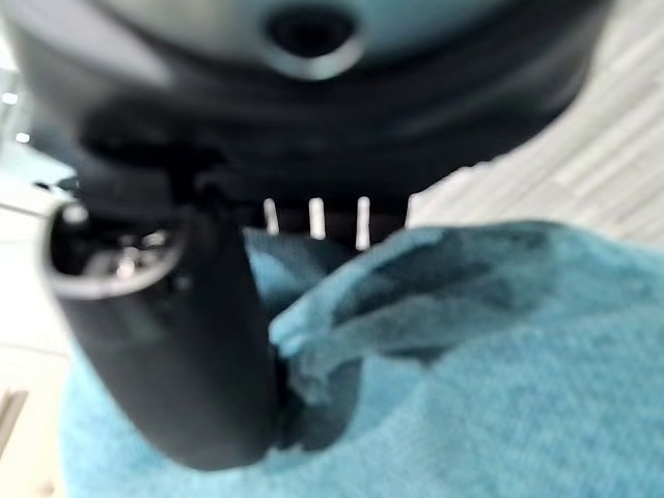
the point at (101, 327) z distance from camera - 0.054m.
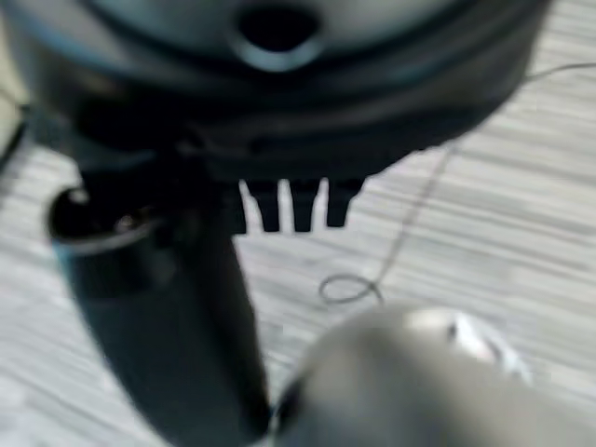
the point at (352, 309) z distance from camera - 0.672m.
